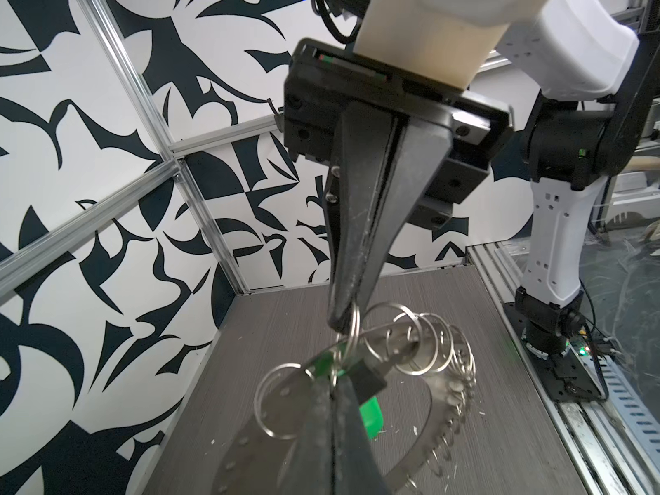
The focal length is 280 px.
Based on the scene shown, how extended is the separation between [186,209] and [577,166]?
82.1 cm

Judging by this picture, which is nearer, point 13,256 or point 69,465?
point 13,256

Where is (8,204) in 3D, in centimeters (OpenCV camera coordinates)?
(-48.1, -6.0, 41.0)

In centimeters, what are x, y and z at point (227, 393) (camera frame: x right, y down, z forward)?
(-22.8, 30.4, 62.9)

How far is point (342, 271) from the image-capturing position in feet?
0.326

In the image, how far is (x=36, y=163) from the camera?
1.471 ft

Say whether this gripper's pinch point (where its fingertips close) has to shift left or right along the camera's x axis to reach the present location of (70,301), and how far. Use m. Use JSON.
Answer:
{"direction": "left", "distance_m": 0.446}

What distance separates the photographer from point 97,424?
1.624ft

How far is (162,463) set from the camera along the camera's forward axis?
549mm

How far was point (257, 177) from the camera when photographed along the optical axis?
2.427 feet

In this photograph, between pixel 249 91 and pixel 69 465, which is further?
pixel 249 91

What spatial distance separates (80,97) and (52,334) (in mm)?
410

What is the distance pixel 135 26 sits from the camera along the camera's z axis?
0.579m

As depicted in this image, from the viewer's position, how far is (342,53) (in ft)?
0.374

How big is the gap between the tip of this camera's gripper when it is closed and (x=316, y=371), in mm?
9

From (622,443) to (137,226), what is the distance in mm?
921

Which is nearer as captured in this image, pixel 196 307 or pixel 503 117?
pixel 503 117

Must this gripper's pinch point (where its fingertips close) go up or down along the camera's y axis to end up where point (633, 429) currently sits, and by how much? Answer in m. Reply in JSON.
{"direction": "down", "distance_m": 0.198}

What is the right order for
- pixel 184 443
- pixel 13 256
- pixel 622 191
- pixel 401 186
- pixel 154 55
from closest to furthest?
pixel 401 186 → pixel 13 256 → pixel 184 443 → pixel 154 55 → pixel 622 191

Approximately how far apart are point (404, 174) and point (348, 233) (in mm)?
30

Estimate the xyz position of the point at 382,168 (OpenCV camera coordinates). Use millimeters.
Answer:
(20, -28, 104)

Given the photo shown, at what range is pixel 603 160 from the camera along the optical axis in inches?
11.74

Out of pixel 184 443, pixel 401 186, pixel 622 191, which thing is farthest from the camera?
pixel 622 191

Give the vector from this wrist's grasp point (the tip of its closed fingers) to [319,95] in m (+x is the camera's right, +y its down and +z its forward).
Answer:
(-0.003, -0.105, 0.013)

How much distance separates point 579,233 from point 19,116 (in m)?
0.860

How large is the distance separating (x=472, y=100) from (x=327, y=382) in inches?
4.72

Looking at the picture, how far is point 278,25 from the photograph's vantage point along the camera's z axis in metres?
0.552
